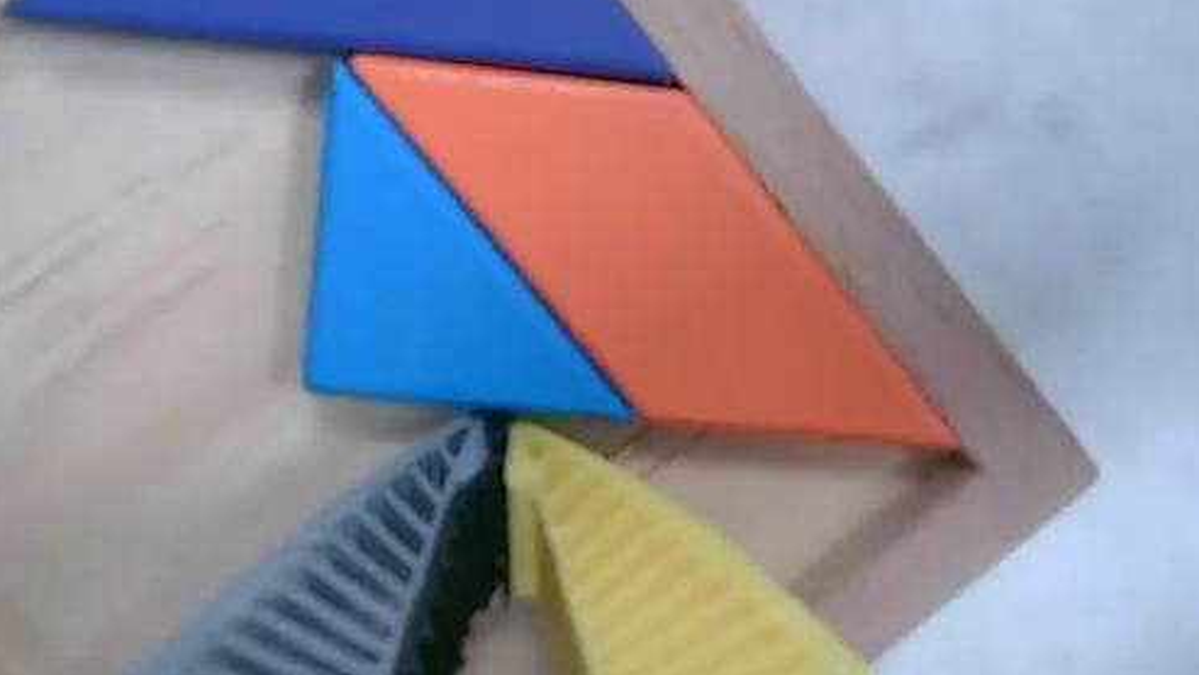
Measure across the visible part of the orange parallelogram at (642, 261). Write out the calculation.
True size: about 2.5 cm
Edge pixels: (564, 326), (752, 171)
Size in the image = sqrt((752 - 564)^2 + (326 - 171)^2) = 244 px
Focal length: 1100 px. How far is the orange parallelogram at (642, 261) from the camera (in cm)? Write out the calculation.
Depth = focal length * true size / size in the image = 1100 * 2.5 / 244 = 11.3 cm
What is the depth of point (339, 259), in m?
0.111
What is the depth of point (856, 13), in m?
0.121
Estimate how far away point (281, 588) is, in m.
0.096
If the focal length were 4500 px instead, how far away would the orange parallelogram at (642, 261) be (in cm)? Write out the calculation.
Depth = focal length * true size / size in the image = 4500 * 2.5 / 244 = 46.1 cm
